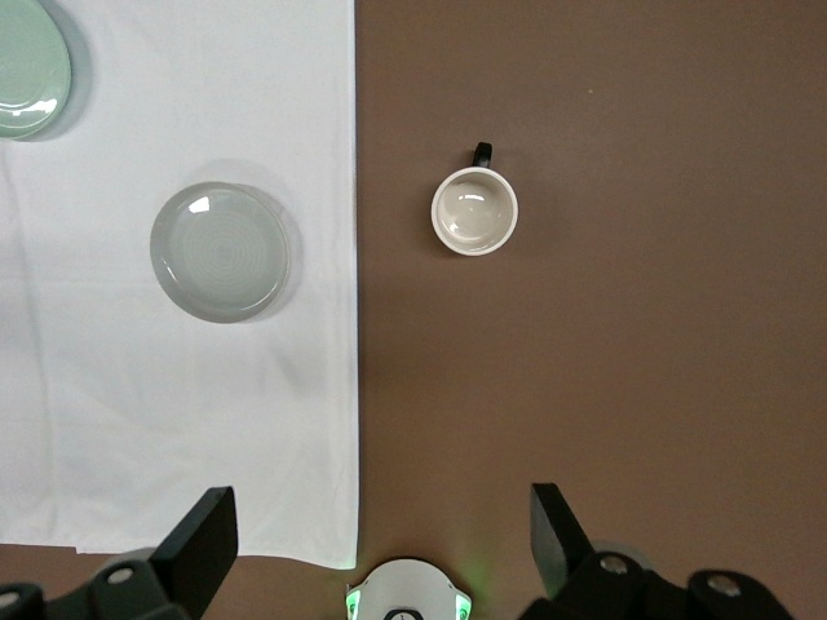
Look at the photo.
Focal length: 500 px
width of the gray plate at (220, 252) (centimeters)	18.3
the white mug at (473, 211) camera depth (centimeters)	62.8
